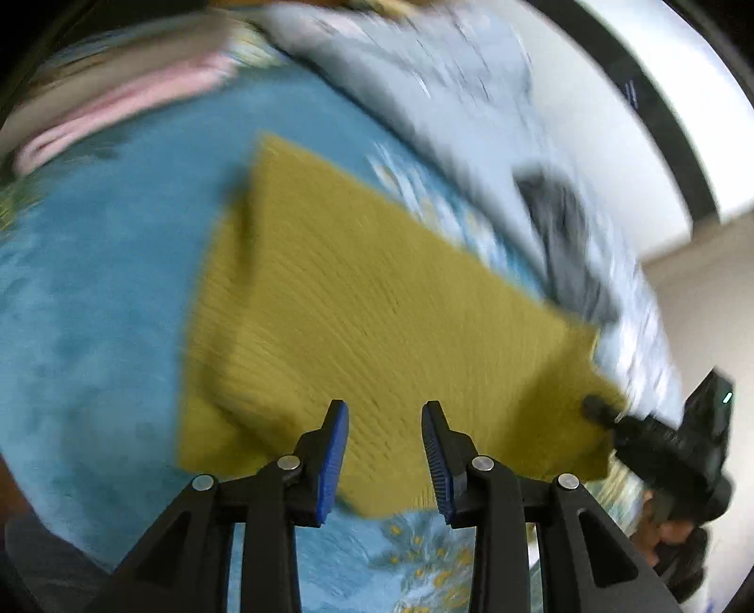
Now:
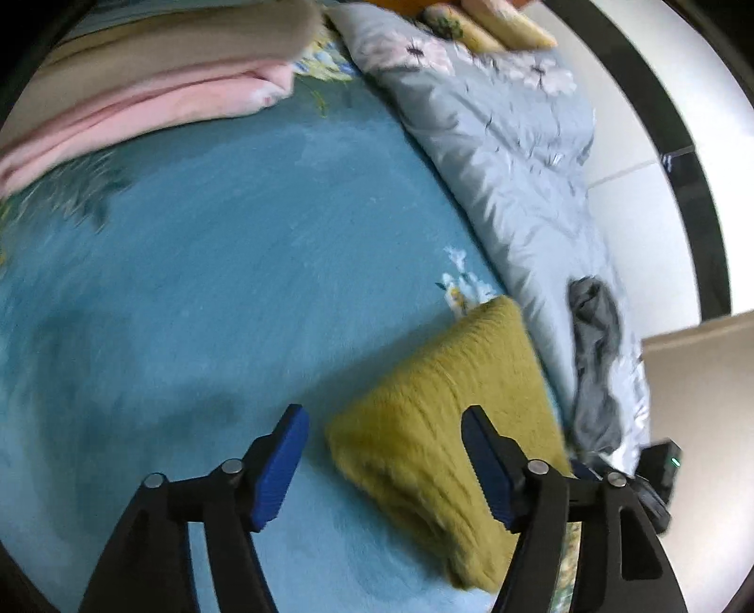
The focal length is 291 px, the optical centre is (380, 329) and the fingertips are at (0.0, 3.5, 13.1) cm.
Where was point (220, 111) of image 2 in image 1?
[185, 91]
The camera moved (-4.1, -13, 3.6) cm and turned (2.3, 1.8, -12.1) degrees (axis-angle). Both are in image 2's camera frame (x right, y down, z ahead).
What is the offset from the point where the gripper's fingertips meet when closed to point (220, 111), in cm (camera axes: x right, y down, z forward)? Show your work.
Match in image 1: (185, 91)
Lens distortion: too large to triangulate
Depth ≈ 16.4 cm
Right of the camera ≈ -13.4 cm
Down from the camera ≈ -18.3 cm
Offset = (right, down, depth) − fingertips = (-13.4, -18.3, 16.4) − (0.0, 3.5, 13.1) = (-13.4, -21.8, 3.3) cm
If I closed now, would that point be between the fingertips? no
